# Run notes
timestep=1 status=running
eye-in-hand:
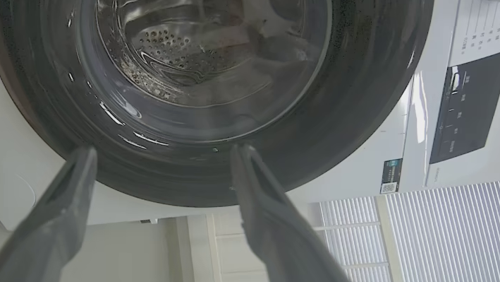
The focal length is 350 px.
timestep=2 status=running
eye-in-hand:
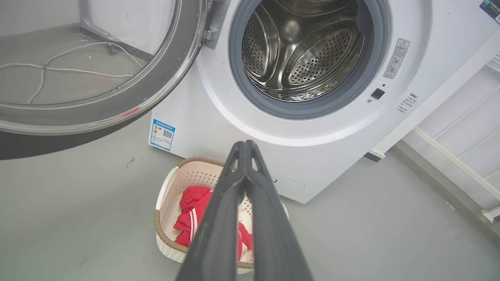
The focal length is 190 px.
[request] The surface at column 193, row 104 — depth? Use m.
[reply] 0.518 metres
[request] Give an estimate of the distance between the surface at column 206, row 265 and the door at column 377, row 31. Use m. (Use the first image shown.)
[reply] 1.816 metres
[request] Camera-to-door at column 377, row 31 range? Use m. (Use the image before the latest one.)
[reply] 0.402 metres
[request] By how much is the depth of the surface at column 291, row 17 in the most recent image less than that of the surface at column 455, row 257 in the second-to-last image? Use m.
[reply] 1.377 metres
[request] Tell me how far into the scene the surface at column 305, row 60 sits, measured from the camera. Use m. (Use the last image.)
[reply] 0.787 metres
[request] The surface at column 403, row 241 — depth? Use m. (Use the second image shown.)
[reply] 0.826 metres
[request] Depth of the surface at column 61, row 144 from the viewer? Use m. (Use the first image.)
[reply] 0.434 metres
